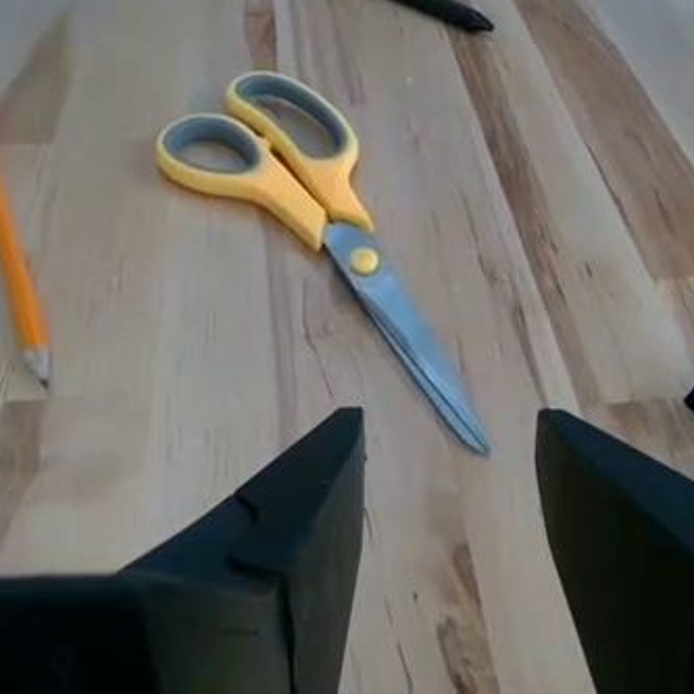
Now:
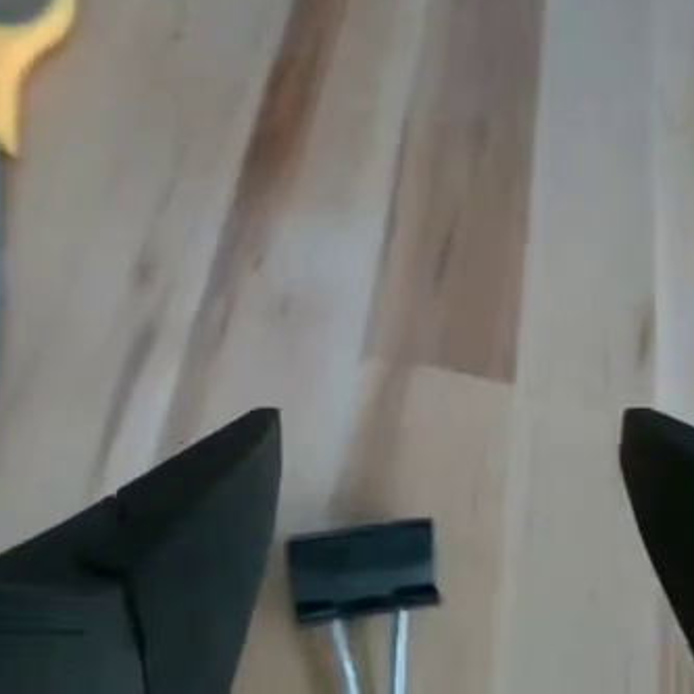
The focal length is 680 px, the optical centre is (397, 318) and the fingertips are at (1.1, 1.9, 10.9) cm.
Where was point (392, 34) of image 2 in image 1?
[542, 98]
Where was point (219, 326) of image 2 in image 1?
[556, 291]
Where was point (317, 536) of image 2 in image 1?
out of view
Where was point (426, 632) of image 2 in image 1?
out of view
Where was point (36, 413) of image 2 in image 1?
[483, 375]
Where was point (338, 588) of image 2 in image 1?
out of view
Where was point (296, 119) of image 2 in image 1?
[519, 162]
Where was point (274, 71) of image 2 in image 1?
[487, 140]
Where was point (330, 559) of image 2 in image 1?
out of view
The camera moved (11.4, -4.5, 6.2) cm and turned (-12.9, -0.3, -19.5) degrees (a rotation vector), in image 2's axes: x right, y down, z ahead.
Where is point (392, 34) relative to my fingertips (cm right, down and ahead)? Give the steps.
Match in image 1: (542, 98)
Lens distortion: small
Without the rotation = (542, 98) rotated by (12.9, 0.3, 19.5) degrees = (659, -14)
Parallax in x = 659 − 392 = 267 px
Pixels from centre = 659 − 397 = 262 px
Depth = (focal length × move right − pixels from centre × move ahead) ÷ parallax = (680 × 11.4 − 262 × 6.2) ÷ 267 = (7752 − 1624.4) ÷ 267 = 6127.6 ÷ 267 = 22.9 cm
Right of the camera = (x − centre x) × depth ÷ focal length = (392 − 397) × 22.9 ÷ 680 = -0.2 cm
Down from the camera = (y − centre y) × depth ÷ focal length = (34 − 318) × 22.9 ÷ 680 = -9.6 cm
Offset = (right, down, depth) − fingertips = (-0.2, -9.6, 22.9) − (1.1, 1.9, 10.9) = (-1.3, -11.5, 12.0) cm
Would closing now pinch that exact spot? no
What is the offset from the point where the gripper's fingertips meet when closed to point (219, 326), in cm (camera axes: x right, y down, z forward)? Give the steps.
Match in image 1: (556, 291)
Lens distortion: small
Without the rotation = (556, 291) rotated by (12.9, 0.3, 19.5) degrees = (590, 194)
Parallax in x = 590 − 219 = 371 px
Pixels from centre = 590 − 397 = 193 px
Depth = (focal length × move right − pixels from centre × move ahead) ÷ parallax = (680 × 11.4 − 193 × 6.2) ÷ 371 = (7752 − 1196.6) ÷ 371 = 6555.4 ÷ 371 = 17.7 cm
Right of the camera = (x − centre x) × depth ÷ focal length = (219 − 397) × 17.7 ÷ 680 = -4.6 cm
Down from the camera = (y − centre y) × depth ÷ focal length = (326 − 318) × 17.7 ÷ 680 = 0.2 cm
Offset = (right, down, depth) − fingertips = (-4.6, 0.2, 17.7) − (1.1, 1.9, 10.9) = (-5.7, -1.7, 6.8) cm
Would closing now pinch that exact spot? no
